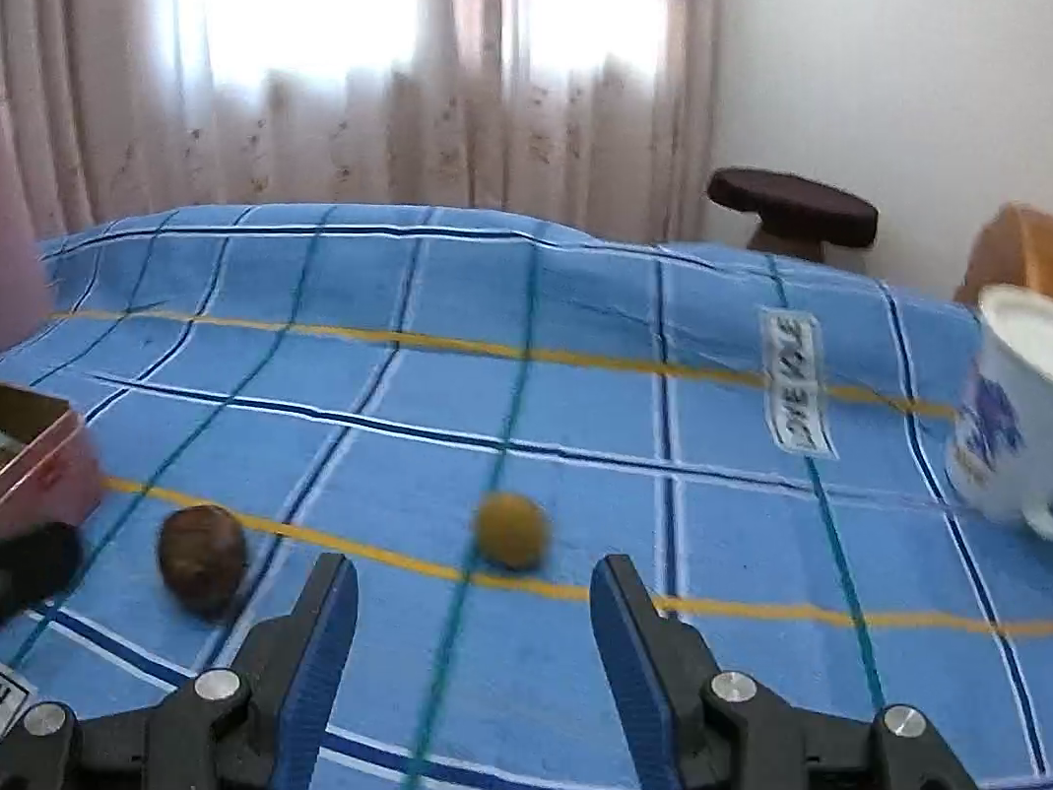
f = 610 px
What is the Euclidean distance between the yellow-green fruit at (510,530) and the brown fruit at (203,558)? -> ~11.0 centimetres.
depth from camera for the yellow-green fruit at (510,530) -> ~21.6 centimetres.
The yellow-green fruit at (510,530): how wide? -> ~2.9 centimetres.
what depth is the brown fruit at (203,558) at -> ~18.9 centimetres.
